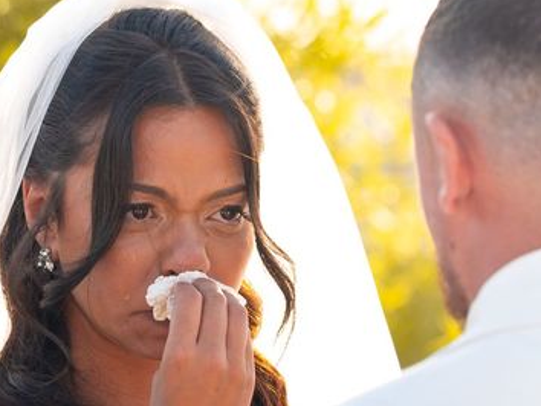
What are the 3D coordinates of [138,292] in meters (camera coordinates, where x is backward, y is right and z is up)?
(-3.27, -0.24, -0.16)

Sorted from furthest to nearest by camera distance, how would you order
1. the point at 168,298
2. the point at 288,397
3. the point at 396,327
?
the point at 396,327, the point at 288,397, the point at 168,298

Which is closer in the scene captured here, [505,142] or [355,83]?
[505,142]

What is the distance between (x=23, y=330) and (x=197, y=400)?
686 millimetres

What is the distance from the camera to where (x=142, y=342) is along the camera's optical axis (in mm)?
3281

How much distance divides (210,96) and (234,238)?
293mm

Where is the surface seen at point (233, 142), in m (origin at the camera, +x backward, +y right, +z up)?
(-3.42, -0.07, 0.12)

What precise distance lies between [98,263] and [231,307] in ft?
1.17

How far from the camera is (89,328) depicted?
348cm

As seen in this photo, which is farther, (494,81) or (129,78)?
(129,78)

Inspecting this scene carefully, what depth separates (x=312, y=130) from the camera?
389 centimetres

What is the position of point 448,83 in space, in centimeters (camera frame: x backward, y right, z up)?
(-199, 20, 13)

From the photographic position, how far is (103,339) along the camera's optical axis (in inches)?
136

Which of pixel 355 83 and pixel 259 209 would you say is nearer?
pixel 259 209

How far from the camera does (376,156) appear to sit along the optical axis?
6.90m

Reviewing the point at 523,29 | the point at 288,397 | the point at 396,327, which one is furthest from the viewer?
the point at 396,327

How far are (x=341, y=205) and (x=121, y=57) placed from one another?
0.68 m

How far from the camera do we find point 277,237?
12.5 feet

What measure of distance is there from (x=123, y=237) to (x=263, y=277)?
642mm

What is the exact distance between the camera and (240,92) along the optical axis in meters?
3.54

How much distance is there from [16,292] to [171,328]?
0.62 m

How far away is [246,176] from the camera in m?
3.39

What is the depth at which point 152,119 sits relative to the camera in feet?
11.0
